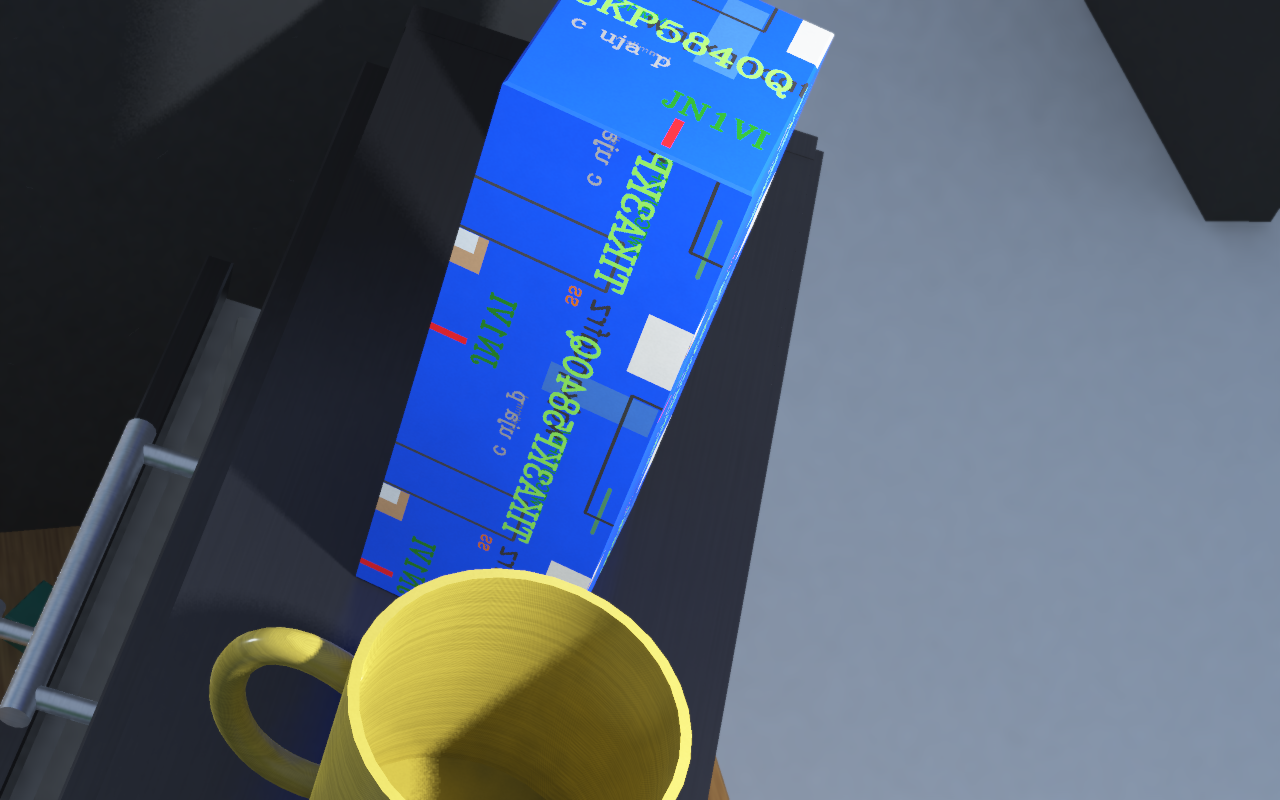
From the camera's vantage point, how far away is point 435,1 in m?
1.01

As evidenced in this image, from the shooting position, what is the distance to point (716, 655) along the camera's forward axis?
0.75m

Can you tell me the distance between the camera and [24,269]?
1.06 metres

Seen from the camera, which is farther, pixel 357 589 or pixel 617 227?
pixel 357 589

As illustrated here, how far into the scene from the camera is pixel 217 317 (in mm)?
1014

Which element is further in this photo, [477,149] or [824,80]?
[824,80]

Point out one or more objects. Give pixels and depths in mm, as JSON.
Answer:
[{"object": "mug", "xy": [475, 699], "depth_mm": 670}]

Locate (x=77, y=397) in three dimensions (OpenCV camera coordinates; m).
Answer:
(-0.275, -0.001, 1.139)

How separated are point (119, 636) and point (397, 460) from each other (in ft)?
1.02

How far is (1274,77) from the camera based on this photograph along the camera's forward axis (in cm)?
271.5

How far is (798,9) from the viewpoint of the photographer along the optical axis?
291.6 cm

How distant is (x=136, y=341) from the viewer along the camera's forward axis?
1.12m

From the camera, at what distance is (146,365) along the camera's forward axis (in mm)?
1137

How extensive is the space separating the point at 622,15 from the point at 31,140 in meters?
0.47

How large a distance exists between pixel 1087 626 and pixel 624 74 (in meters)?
1.85

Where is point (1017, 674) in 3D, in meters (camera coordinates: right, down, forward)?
(0.373, 0.271, 2.296)

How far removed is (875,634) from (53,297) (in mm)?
1331

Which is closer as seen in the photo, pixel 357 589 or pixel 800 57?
pixel 800 57
